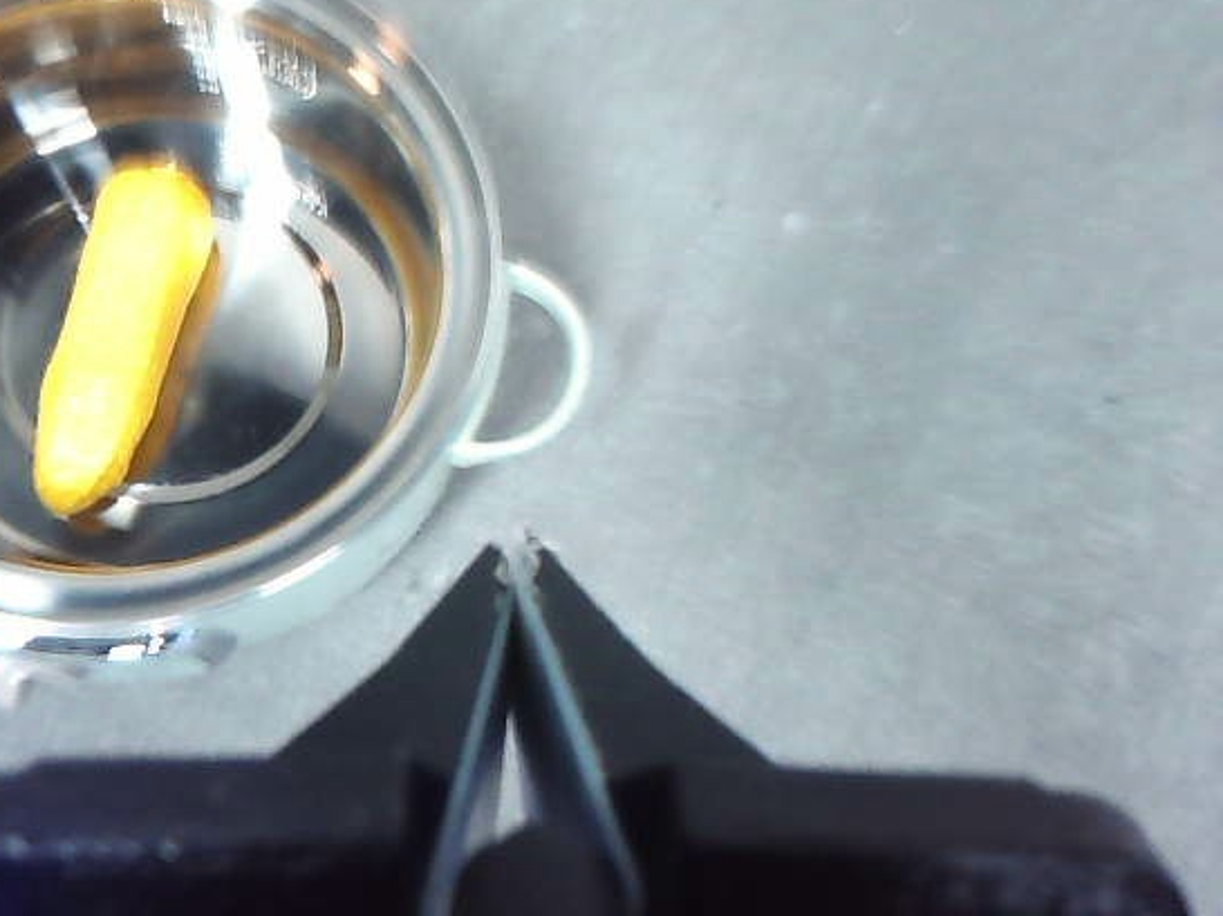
(1) How long is the yellow corn in reality? Roughly is fine.
Solution: about 134 millimetres
